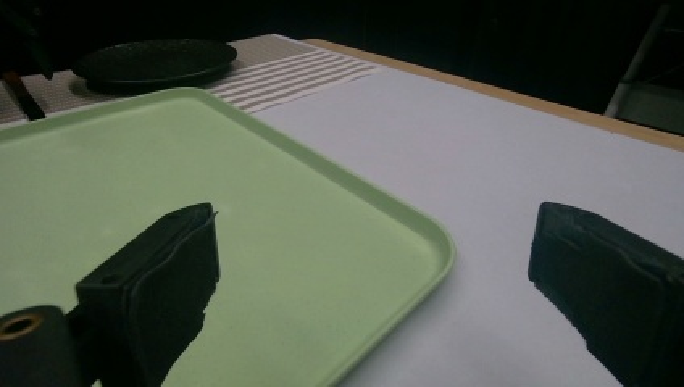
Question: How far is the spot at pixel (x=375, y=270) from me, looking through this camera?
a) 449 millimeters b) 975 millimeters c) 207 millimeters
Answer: c

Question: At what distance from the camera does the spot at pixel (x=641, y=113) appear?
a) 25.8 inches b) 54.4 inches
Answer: b

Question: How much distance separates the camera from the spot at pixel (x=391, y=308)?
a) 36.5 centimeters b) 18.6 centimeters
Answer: b

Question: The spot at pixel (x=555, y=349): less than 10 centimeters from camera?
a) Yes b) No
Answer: b

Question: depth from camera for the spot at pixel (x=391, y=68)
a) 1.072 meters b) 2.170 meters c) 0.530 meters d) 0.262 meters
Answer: c

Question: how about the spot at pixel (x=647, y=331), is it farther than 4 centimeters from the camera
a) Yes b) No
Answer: a

